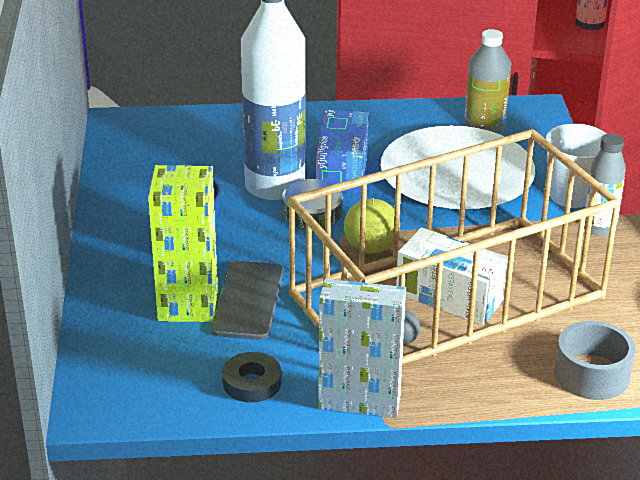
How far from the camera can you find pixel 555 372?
172.7cm

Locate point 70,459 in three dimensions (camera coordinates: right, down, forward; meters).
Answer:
(-0.289, 0.254, 1.645)

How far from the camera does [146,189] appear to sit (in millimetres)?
2058

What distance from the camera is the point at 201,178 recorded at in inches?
68.15

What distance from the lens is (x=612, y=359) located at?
175.0 centimetres

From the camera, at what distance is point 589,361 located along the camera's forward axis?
1.752 metres

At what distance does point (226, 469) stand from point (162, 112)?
0.956 meters

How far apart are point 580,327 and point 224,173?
618 millimetres

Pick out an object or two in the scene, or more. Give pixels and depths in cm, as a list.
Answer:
- box [342, 147]: 202.4 cm

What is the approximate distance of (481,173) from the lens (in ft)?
6.858

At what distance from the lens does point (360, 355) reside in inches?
63.78

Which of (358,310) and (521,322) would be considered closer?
(358,310)

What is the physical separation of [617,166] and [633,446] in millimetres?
1219

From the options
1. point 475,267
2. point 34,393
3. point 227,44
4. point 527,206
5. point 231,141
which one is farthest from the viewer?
point 227,44

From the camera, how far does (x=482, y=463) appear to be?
2.933 metres

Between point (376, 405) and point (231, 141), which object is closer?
point (376, 405)

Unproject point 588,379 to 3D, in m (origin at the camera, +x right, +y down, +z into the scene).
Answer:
(0.317, 0.165, 1.679)

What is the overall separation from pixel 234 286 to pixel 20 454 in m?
1.261
